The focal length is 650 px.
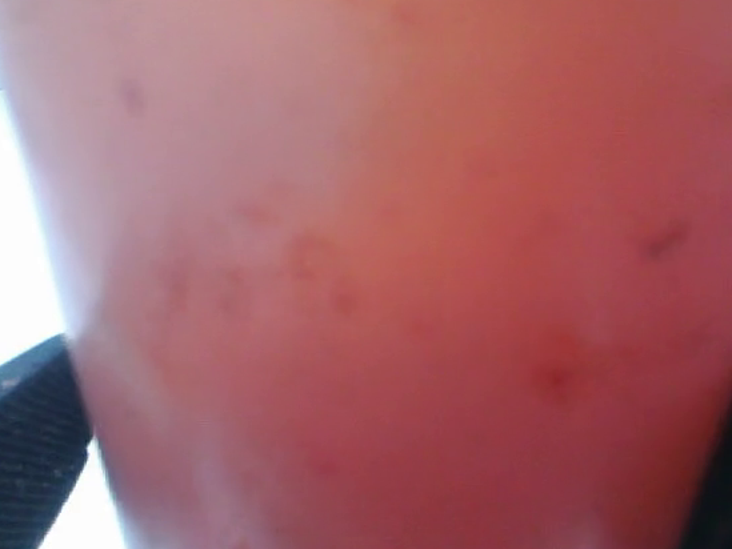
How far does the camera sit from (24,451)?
0.087 meters

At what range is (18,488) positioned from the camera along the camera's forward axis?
0.085 m

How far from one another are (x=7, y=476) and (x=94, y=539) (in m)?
0.182

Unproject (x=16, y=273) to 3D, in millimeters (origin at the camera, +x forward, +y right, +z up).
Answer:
(368, -195, 1)

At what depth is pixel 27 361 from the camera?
3.60 inches

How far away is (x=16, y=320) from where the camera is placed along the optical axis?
1.104 feet

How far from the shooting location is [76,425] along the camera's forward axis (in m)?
0.098

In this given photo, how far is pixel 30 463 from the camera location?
0.088 meters

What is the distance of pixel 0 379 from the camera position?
8.6 cm

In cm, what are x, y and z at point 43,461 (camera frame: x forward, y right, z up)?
(9.0, -4.3, -2.5)

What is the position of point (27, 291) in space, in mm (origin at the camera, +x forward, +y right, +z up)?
(356, -183, -9)

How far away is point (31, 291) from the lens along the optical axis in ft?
1.170

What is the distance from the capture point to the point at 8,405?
0.083 meters
